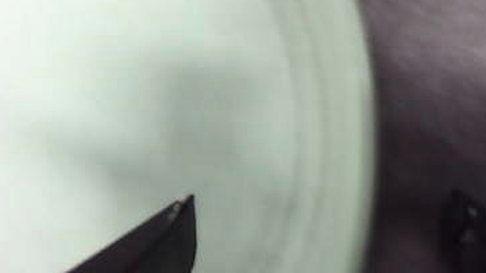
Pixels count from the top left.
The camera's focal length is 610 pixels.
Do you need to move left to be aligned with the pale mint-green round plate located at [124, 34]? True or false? true
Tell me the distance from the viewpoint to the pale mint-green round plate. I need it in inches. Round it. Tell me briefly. Close to 7 inches.
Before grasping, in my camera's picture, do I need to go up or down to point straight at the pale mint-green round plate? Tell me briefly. I'd say up.
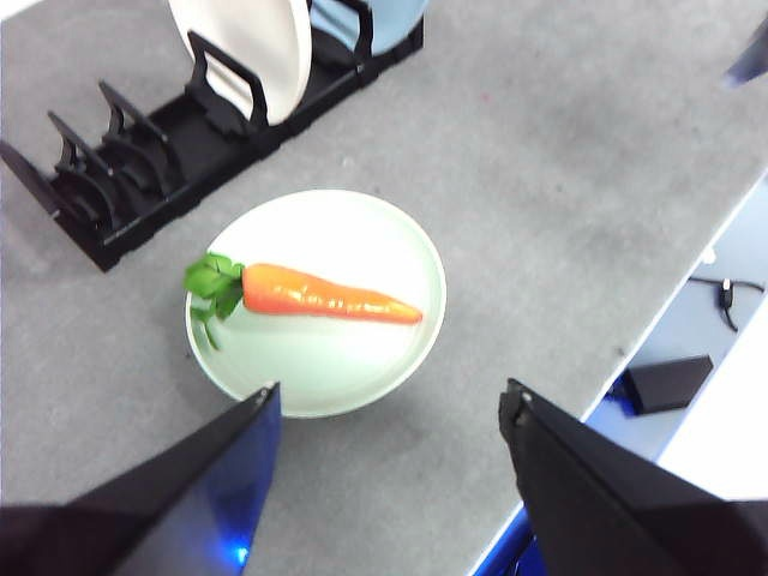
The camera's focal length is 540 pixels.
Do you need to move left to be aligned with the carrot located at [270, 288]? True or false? true
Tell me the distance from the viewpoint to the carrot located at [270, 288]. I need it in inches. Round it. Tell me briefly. Close to 17 inches.
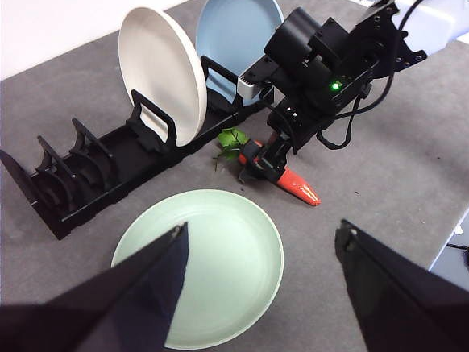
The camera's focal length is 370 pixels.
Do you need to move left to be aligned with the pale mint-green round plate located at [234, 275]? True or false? true
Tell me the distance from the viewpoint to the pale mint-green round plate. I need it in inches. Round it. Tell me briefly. Close to 17 inches.
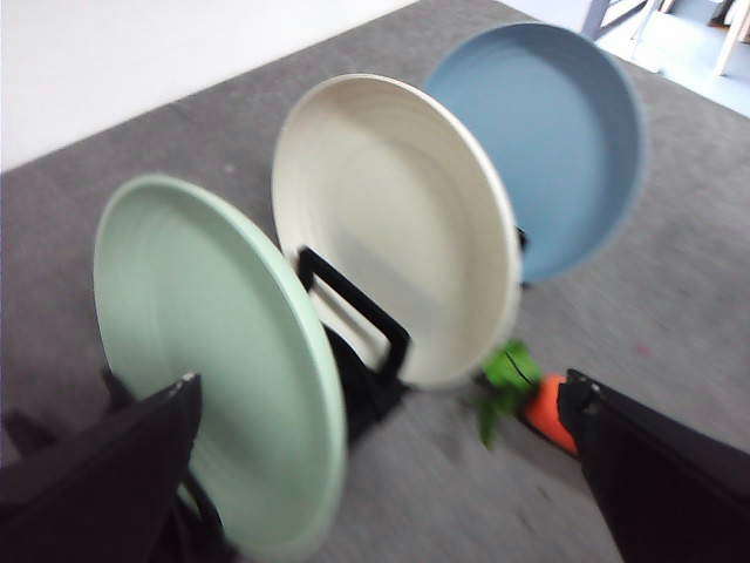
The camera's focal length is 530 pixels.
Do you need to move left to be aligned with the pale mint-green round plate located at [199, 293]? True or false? true
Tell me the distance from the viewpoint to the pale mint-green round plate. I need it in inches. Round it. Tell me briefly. Close to 12 inches.
